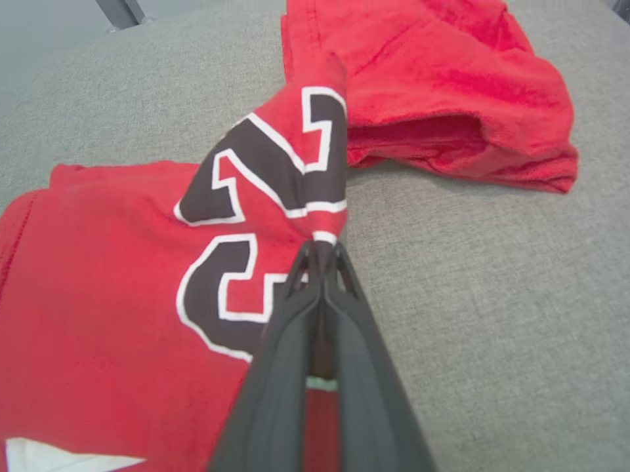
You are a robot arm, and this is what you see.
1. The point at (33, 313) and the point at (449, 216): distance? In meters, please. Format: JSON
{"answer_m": 0.219}
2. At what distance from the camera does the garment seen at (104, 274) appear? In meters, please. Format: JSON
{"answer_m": 0.152}
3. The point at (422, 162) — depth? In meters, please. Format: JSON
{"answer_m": 0.178}
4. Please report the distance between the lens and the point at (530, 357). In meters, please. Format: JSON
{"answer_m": 0.148}
